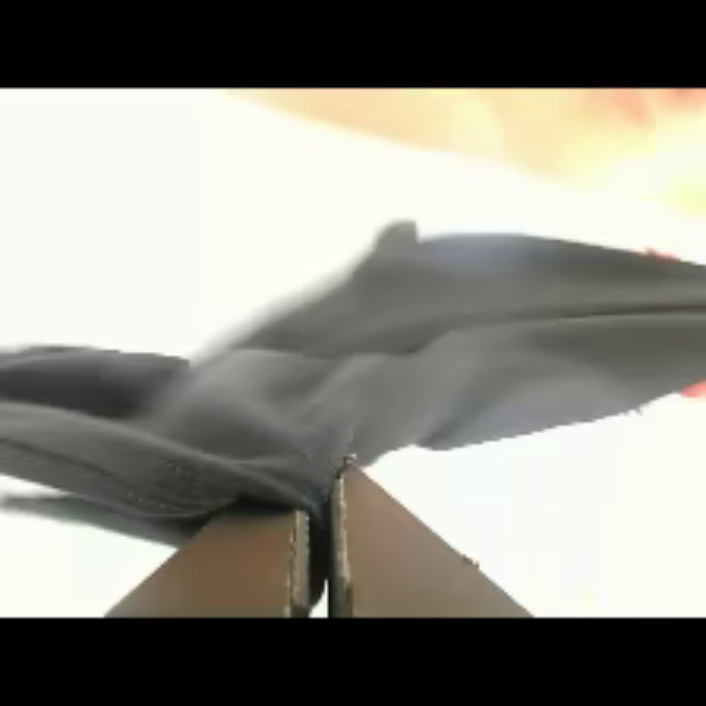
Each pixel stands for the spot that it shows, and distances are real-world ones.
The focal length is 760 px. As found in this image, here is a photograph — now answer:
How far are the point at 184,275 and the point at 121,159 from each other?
9.8cm

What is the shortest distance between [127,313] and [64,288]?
0.157ft

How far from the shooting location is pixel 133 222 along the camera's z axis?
57.5 centimetres

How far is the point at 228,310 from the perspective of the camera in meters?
0.605

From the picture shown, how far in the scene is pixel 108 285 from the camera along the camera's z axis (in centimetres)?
54.7

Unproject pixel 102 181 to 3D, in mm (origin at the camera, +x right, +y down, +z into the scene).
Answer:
(-167, -136, 557)

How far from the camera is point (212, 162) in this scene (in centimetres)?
63.4

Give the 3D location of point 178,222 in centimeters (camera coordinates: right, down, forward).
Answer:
(-11.9, -11.3, 59.9)

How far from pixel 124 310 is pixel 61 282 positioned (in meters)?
0.048

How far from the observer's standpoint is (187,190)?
24.06 inches

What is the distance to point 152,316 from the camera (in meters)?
0.562

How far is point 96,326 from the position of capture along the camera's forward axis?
0.532 meters

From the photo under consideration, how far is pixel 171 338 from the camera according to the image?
56.7 cm

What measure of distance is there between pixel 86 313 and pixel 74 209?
78mm

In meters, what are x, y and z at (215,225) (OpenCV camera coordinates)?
(-0.092, -0.114, 0.619)

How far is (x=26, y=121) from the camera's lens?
54.5 centimetres

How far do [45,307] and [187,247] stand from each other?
0.130 meters
